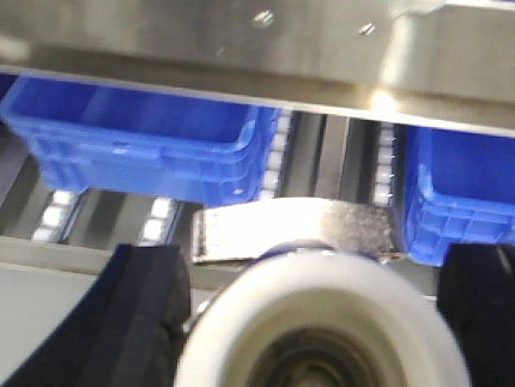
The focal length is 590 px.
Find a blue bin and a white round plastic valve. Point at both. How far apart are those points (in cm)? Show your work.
Blue bin: pixel (94, 135), depth ≈ 76.8 cm
White round plastic valve: pixel (298, 312), depth ≈ 9.6 cm
Gap across the image ≈ 28.1 cm
Depth gap = 76.8 - 9.6 = 67.2 cm
Total distance = √(gap across the image² + depth gap²) = √(28.1² + 67.2²) = 72.8 cm
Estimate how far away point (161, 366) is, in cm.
8.7
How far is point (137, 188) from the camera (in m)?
0.85
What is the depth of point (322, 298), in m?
0.10
